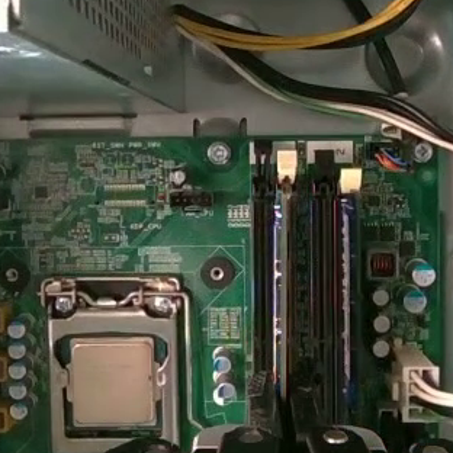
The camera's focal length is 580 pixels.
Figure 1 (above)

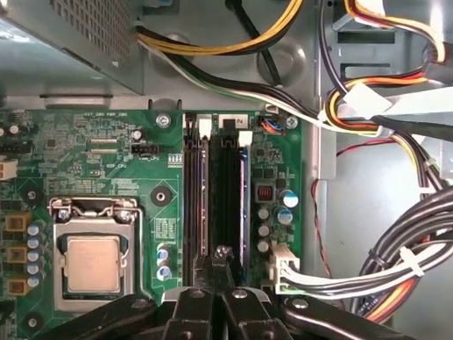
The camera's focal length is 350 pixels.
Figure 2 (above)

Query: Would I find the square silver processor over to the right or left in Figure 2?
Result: left
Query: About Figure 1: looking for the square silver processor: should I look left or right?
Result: left
